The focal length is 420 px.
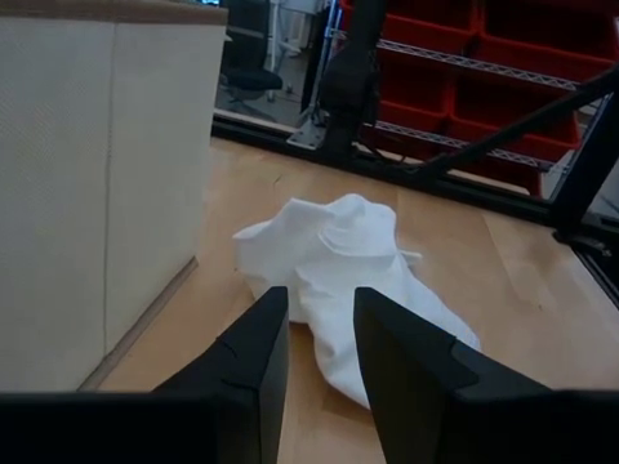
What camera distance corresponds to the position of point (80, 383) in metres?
0.239

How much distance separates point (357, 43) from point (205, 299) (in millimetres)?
440

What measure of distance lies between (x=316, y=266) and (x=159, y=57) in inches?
6.49

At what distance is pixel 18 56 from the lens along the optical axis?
0.443 ft

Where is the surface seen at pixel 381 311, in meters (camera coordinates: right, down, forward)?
(0.015, 0.017, 0.091)

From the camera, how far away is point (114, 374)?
0.839 feet

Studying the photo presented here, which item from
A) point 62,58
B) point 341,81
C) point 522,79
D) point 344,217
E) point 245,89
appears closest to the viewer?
point 62,58

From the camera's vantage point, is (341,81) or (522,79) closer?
(341,81)

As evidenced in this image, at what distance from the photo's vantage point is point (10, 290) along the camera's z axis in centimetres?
16.3

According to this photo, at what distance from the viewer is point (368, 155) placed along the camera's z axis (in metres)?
0.723

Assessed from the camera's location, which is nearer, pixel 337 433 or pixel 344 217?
pixel 337 433

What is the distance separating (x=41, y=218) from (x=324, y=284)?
7.13 inches

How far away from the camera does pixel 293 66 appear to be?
3.530 meters

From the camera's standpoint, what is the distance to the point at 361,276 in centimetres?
30.8

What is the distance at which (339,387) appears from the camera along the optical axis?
10.50 inches

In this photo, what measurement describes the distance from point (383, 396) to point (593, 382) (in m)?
0.365

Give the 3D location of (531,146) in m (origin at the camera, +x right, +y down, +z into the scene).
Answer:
(0.887, -0.343, 1.718)

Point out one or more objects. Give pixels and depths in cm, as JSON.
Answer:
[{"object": "box wall", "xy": [26, 193], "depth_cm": 15.6}, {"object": "white garment", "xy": [353, 263], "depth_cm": 30.4}]
